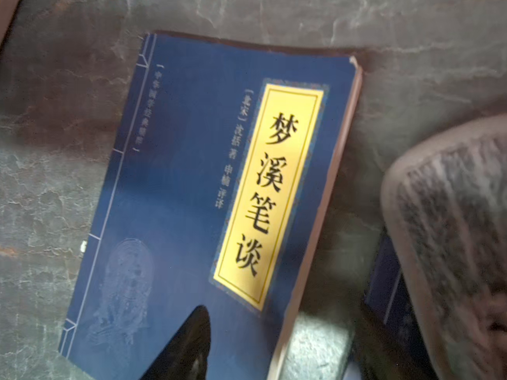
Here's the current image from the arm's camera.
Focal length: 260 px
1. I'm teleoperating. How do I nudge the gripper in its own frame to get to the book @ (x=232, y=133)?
Left: 1.0 in; up: 1.7 in; forward: 2.7 in.
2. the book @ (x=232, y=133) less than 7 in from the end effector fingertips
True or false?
True.
